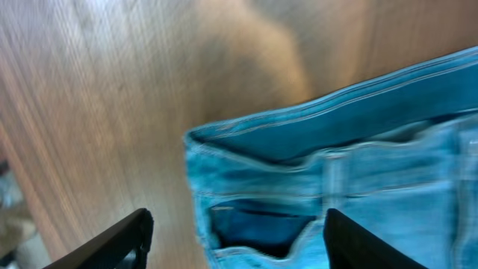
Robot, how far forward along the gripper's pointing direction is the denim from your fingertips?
Estimated 7.1 centimetres.
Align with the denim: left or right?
I'd say right.
